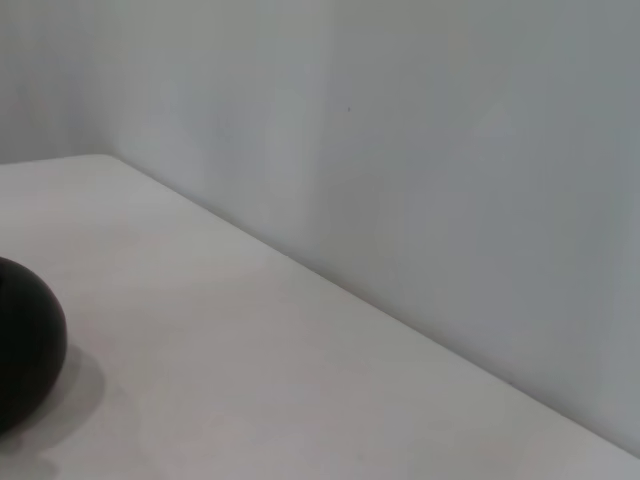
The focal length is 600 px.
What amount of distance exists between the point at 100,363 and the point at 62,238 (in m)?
0.22

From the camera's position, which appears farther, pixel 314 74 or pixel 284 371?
pixel 314 74

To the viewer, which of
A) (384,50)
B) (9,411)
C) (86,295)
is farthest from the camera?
(86,295)

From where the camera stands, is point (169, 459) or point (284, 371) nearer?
point (169, 459)

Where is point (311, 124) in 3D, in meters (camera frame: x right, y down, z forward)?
(-0.013, -0.097, 0.499)

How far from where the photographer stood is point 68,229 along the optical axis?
603mm

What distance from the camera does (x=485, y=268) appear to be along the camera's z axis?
0.41 meters

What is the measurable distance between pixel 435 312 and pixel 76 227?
0.37m

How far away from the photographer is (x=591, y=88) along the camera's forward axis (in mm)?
330

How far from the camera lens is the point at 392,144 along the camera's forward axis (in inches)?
17.33

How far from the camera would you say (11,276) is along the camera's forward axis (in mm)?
338

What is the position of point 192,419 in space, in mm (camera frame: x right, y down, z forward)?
(-81, 107, 367)

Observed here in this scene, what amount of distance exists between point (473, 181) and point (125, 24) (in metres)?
0.47

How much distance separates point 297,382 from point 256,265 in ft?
0.57

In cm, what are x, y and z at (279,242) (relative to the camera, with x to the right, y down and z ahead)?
(-4.5, 0.1, 57.8)

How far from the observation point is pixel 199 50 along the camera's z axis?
1.930ft

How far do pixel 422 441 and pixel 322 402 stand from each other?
0.07 m

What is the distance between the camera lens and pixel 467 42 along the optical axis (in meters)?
0.38

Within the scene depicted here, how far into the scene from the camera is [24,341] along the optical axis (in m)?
0.32

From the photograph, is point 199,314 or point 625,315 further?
point 199,314

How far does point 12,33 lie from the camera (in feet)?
3.07

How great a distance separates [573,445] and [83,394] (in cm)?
30.1

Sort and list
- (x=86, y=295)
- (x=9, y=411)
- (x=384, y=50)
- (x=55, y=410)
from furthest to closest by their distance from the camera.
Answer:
(x=86, y=295) → (x=384, y=50) → (x=55, y=410) → (x=9, y=411)
